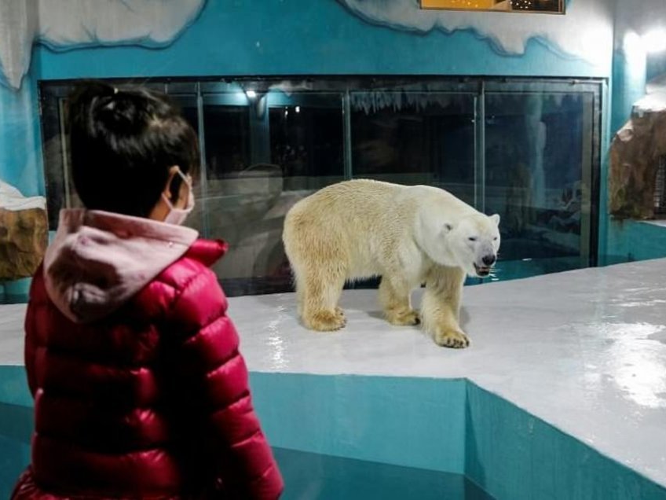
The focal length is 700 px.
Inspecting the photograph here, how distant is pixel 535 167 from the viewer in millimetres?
7399

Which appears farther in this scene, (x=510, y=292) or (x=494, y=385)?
(x=510, y=292)

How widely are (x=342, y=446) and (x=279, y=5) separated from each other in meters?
4.27

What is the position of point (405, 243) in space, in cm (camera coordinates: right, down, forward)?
(35, -3, 337)

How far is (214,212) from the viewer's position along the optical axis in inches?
248

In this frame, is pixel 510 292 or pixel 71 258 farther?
pixel 510 292

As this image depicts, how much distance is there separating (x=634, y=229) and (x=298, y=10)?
13.4ft

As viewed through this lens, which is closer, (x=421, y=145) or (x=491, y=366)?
(x=491, y=366)

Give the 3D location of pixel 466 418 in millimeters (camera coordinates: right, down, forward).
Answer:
(512, 645, 2666)

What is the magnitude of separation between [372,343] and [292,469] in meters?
0.75

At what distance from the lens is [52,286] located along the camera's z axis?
1008 mm

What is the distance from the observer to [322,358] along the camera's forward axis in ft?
9.87

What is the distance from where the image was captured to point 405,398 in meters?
2.72

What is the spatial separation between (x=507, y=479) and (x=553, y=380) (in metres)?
0.44

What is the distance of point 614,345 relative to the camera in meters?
3.07

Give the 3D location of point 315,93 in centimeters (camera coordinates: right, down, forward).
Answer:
(-16, -138, 619)

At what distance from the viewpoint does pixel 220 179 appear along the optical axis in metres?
6.29

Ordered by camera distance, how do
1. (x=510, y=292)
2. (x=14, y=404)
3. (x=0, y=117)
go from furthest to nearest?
(x=0, y=117), (x=510, y=292), (x=14, y=404)

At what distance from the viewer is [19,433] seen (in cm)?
294

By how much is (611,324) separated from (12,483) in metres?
2.77

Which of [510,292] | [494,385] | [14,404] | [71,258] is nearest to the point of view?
[71,258]

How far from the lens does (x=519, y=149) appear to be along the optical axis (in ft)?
24.0

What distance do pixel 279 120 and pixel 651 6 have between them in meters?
3.98
